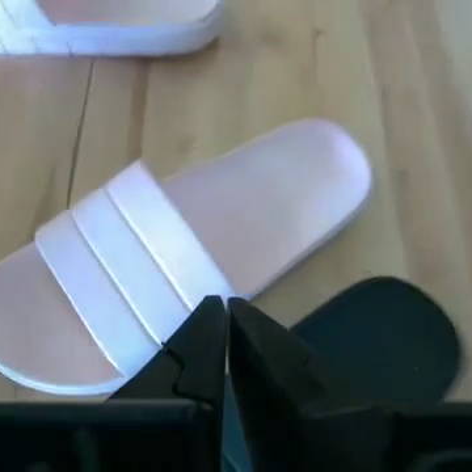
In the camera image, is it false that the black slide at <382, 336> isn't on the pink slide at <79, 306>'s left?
No
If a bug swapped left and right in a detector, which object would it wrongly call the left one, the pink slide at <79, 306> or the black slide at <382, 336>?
The black slide
